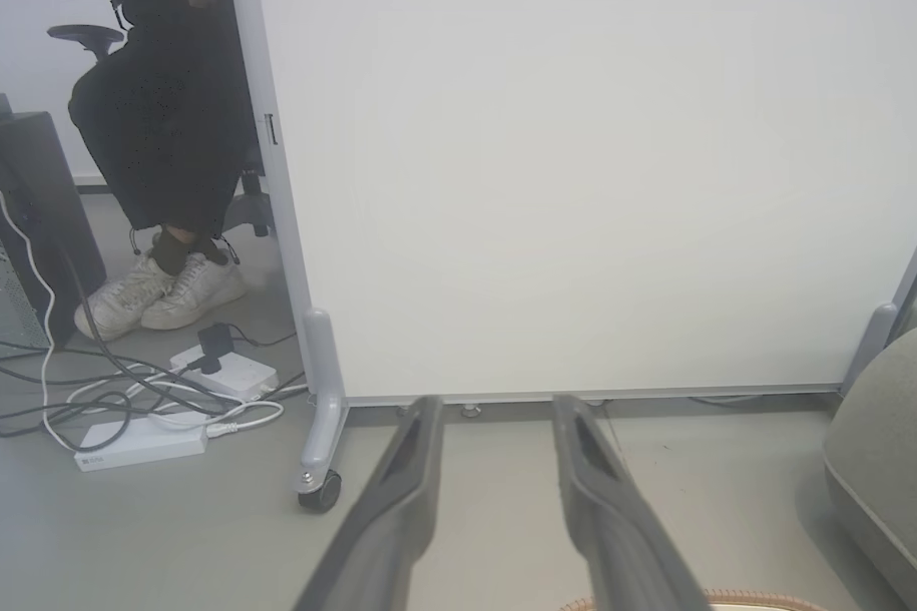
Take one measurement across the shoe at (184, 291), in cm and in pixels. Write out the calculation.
Physical size ≈ 25.3 cm
Edge pixels: (143, 314), (236, 264)
Size in the image = √((236 − 143)² + (314 − 264)²) = 106 px
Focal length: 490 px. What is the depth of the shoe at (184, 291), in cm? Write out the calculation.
Distance from the camera = focal length × physical size ÷ size in the image = 490 × 25.3 ÷ 106 = 117.0 cm
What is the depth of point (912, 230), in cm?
75.7
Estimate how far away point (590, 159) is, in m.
0.650
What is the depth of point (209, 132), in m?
1.086
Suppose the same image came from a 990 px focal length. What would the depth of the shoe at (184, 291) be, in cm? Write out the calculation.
Distance from the camera = focal length × physical size ÷ size in the image = 990 × 25.3 ÷ 106 = 236.3 cm
